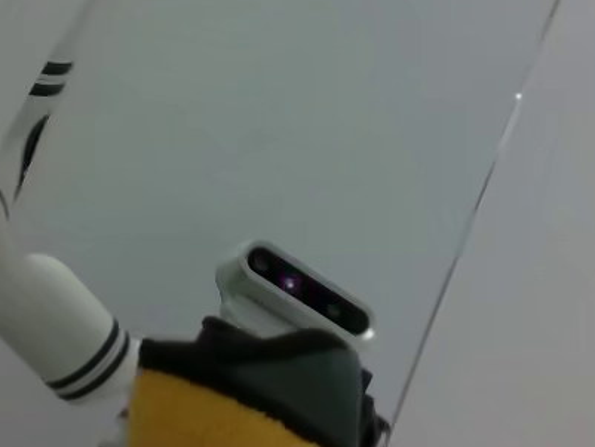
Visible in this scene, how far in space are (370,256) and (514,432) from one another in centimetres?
20.1

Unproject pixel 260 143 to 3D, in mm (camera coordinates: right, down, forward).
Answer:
(-34, -73, 818)

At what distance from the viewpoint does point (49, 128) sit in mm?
821

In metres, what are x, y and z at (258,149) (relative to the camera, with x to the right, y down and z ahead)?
(-0.035, -0.068, 0.818)

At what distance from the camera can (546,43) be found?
2.655ft

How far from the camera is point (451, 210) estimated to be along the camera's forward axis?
814 millimetres

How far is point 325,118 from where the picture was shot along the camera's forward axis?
81.5 centimetres

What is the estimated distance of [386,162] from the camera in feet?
2.671

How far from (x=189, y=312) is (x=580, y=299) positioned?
1.148 ft

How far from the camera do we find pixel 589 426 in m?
0.825

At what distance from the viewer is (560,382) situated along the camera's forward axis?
82.2 cm

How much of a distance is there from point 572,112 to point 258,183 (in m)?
0.284

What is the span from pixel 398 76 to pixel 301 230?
164mm

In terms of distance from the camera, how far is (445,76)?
810mm

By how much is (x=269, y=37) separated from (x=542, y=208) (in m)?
0.288

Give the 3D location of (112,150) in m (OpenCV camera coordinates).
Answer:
(-0.172, -0.067, 0.821)

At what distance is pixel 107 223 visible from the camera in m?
0.825
